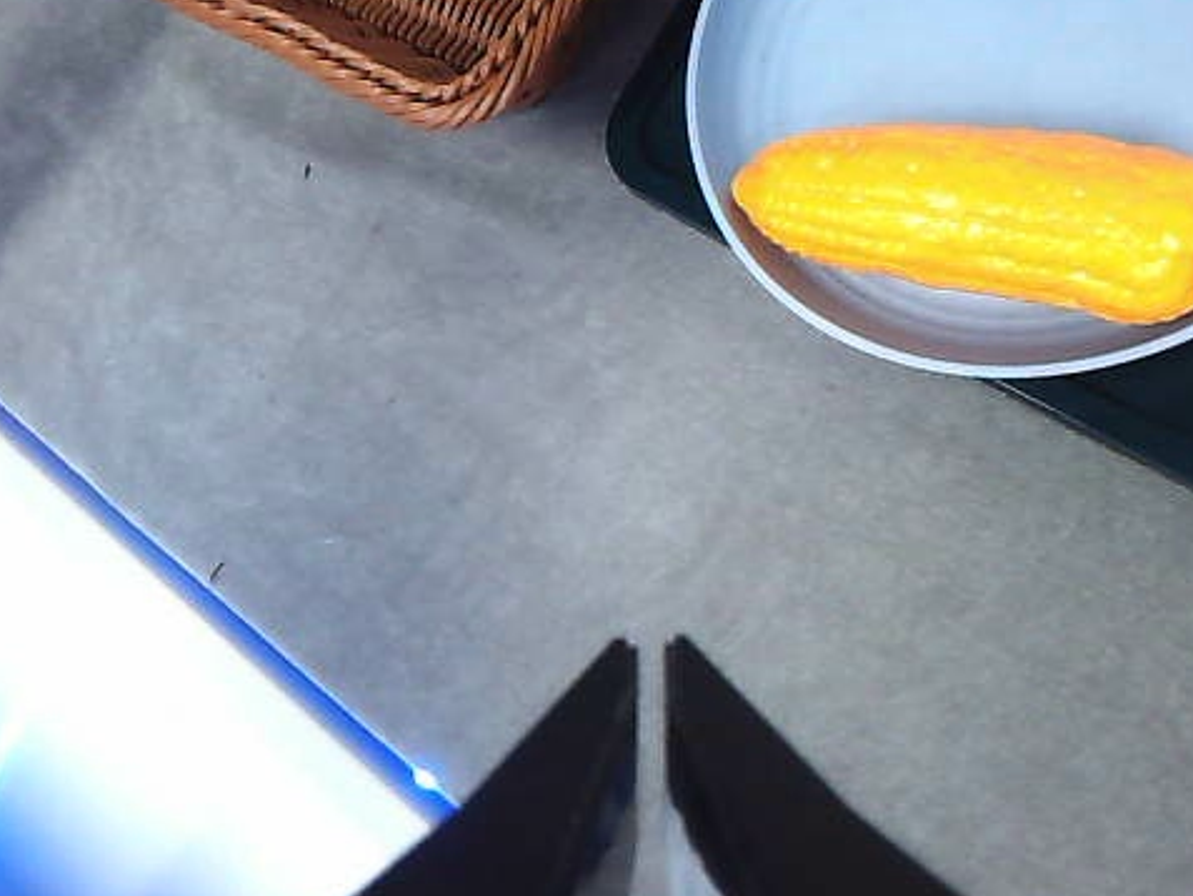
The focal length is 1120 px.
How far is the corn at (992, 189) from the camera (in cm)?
29.5
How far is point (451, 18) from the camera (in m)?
0.423
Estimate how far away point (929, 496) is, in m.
0.330
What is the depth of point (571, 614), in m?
0.361
